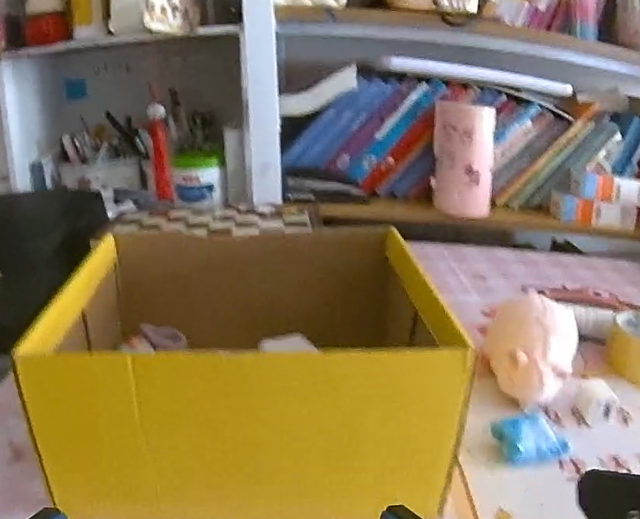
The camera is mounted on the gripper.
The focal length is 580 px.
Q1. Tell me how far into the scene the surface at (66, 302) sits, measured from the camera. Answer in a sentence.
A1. Seen from the camera, the surface at (66, 302) lies at a depth of 13.3 in.

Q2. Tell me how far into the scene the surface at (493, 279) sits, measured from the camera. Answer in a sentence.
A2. Seen from the camera, the surface at (493, 279) lies at a depth of 28.0 in.

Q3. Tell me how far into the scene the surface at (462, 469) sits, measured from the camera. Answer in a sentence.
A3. Seen from the camera, the surface at (462, 469) lies at a depth of 14.5 in.

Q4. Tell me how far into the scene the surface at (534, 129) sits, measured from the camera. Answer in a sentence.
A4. Seen from the camera, the surface at (534, 129) lies at a depth of 34.5 in.

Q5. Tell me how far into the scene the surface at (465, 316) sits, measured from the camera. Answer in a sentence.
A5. Seen from the camera, the surface at (465, 316) lies at a depth of 23.7 in.

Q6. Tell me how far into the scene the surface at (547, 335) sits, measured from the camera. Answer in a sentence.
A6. Seen from the camera, the surface at (547, 335) lies at a depth of 16.9 in.

